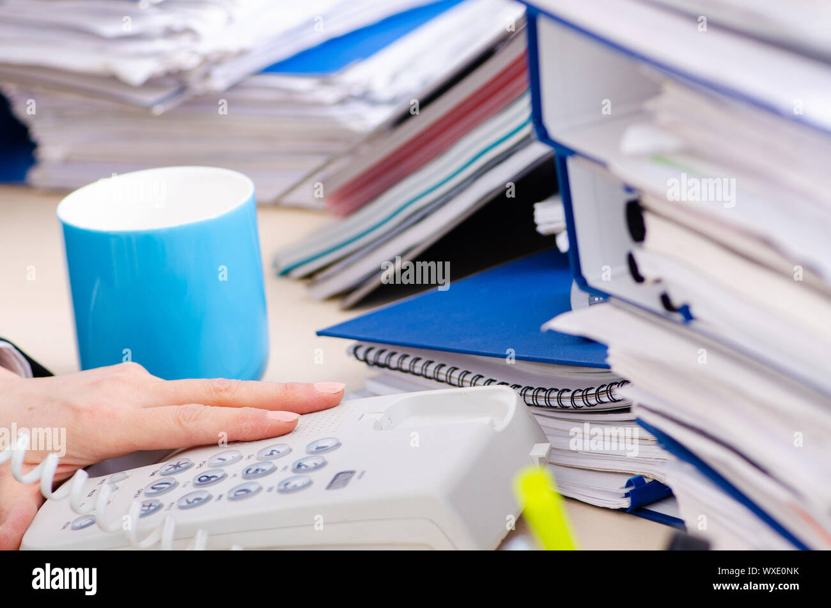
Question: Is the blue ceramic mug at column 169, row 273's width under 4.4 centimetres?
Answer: no

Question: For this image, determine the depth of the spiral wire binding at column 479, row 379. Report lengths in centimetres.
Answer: 58.4 centimetres

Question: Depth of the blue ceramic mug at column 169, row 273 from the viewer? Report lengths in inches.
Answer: 23.3 inches

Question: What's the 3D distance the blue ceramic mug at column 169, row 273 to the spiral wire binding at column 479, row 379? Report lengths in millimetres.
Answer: 148 millimetres

